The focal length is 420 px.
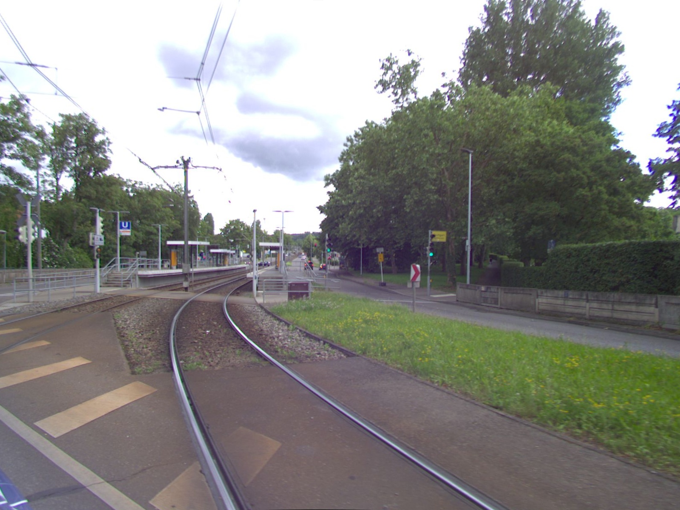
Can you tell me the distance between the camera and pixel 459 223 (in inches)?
1148

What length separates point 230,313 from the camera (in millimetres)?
13659

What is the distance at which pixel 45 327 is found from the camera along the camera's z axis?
30.9 feet

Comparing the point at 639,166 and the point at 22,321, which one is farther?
the point at 639,166

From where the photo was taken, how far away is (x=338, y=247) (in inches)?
2657

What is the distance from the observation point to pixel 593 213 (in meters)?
21.8

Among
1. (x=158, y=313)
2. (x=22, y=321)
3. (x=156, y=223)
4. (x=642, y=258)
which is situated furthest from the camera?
(x=156, y=223)

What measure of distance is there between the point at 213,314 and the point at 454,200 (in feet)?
70.5

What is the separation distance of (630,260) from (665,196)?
262cm

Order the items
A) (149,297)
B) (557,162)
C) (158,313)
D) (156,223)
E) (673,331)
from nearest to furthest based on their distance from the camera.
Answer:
1. (673,331)
2. (158,313)
3. (149,297)
4. (557,162)
5. (156,223)

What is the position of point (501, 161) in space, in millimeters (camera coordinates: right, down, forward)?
(9310, -5252, 24916)

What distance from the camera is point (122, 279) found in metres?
27.1

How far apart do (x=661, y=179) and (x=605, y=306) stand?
5241mm

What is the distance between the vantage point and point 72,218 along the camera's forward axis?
40.1m

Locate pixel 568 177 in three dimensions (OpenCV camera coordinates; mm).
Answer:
(11718, -3907, 22404)

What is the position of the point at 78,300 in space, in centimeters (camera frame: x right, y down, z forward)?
(-1038, 176, 1638)

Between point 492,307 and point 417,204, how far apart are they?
10.2m

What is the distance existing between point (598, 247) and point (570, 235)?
575 centimetres

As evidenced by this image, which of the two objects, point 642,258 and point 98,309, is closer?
point 98,309

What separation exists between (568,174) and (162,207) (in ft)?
192

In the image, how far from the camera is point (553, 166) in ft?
73.0

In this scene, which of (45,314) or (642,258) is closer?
(45,314)

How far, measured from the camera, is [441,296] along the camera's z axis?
2584cm
